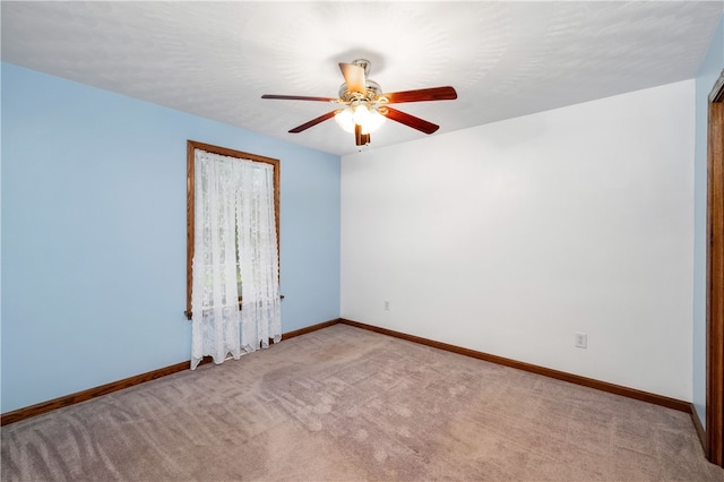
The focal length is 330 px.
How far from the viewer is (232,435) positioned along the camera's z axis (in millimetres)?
2166

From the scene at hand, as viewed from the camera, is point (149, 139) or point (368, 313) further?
point (368, 313)

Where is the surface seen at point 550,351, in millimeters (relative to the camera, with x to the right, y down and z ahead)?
(1746, 1022, 3043)

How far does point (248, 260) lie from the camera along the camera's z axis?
3.59 meters

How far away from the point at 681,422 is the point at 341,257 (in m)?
3.73

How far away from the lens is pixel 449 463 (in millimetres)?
1902

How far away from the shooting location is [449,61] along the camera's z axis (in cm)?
217

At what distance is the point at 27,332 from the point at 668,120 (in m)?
4.97

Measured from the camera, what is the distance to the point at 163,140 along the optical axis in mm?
3010

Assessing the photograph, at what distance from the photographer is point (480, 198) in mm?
3461

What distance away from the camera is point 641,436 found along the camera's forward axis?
7.05ft

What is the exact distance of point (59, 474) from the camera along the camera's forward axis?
5.92 feet

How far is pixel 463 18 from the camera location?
1.75 meters

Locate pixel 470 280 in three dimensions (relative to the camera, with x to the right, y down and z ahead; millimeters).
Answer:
(1168, 422, 3551)

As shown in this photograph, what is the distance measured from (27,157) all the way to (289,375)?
2.59m

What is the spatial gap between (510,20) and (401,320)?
325 centimetres

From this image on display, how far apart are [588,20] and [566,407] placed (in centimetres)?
258

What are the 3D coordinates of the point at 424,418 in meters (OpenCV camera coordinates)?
(0.45, 1.27, 2.35)

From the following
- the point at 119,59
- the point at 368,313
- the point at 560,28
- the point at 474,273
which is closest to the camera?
the point at 560,28

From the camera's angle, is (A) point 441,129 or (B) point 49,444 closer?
(B) point 49,444

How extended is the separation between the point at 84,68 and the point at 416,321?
3.80 meters

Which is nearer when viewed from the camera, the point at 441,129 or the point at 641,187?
the point at 641,187

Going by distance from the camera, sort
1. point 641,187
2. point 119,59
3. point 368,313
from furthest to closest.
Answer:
point 368,313
point 641,187
point 119,59
